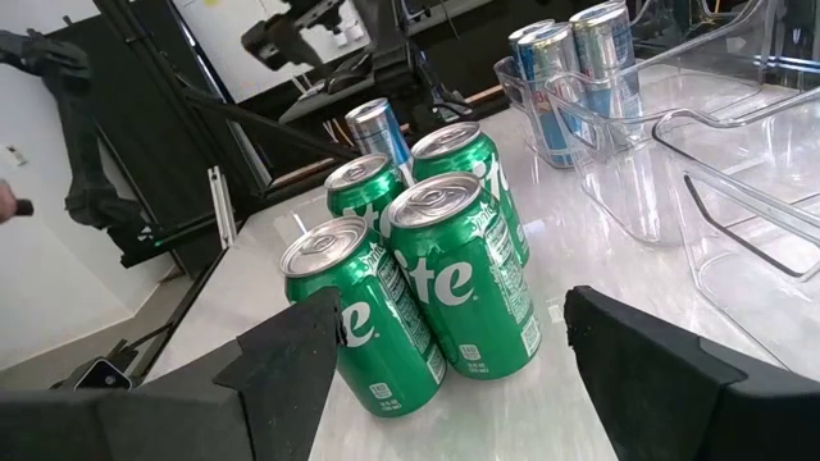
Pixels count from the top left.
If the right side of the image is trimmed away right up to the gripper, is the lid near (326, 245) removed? No.
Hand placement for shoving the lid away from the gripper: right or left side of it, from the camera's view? Right.
